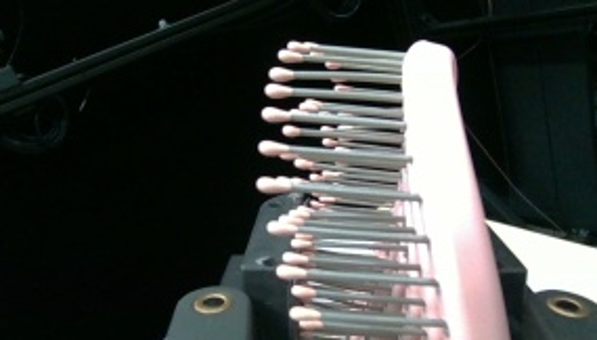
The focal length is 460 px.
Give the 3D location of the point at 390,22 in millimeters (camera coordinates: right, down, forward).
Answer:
(260, -413, 1290)

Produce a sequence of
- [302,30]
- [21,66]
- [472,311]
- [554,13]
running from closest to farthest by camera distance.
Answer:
[472,311], [21,66], [554,13], [302,30]

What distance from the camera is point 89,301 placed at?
3.362 ft

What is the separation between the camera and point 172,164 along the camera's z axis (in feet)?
3.536

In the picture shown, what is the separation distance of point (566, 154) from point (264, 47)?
2.855ft

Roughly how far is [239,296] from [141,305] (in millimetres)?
1117

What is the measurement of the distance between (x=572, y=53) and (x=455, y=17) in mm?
305

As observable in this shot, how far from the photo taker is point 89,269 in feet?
3.338

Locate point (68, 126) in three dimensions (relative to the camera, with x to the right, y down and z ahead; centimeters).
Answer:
(-46.9, -8.6, 95.2)

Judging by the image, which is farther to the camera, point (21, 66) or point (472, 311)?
point (21, 66)

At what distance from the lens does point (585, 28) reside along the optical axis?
1.054 metres

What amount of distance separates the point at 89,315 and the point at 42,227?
22.7cm

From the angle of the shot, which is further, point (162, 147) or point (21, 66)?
point (162, 147)

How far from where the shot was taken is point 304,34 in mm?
1181

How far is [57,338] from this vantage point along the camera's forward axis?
1.001 m

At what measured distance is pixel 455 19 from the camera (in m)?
1.224

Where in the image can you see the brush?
(440, 259)

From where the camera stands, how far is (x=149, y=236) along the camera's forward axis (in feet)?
3.524
